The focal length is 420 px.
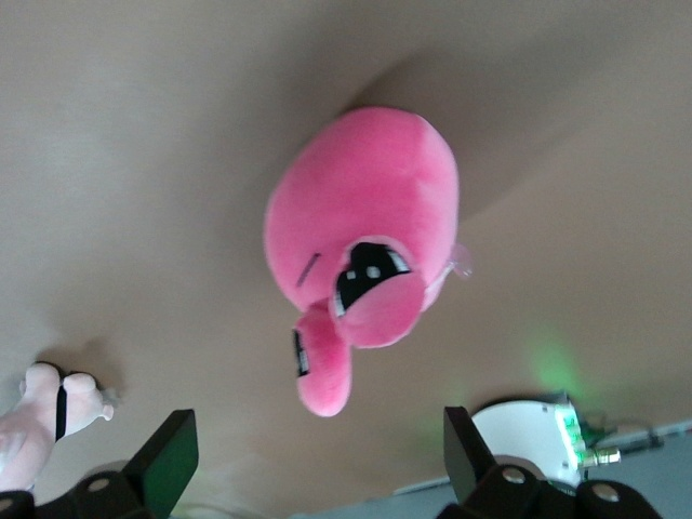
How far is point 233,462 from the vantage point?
83.8 centimetres

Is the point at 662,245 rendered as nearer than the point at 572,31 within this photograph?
No

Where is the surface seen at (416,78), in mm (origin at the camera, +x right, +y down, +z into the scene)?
(53, -141, 322)

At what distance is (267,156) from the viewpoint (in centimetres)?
37.3

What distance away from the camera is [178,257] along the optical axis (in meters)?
0.462

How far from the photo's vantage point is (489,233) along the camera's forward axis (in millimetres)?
420

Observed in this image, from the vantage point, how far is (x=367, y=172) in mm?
267

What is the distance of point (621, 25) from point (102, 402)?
0.784m

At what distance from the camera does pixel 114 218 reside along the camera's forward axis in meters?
0.429

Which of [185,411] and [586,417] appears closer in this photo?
[185,411]

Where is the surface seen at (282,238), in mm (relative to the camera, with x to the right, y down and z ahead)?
(-46, -16, 294)

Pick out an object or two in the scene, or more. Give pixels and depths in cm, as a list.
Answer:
- toy (363,237): 24.4 cm

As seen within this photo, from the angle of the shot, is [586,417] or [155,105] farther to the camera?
[586,417]

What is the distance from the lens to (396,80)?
1.062 feet

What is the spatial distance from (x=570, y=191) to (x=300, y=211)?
0.855ft

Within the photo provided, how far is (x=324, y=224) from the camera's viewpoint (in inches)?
10.36

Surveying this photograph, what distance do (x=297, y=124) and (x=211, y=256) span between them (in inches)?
7.37

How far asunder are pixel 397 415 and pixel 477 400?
0.131 meters
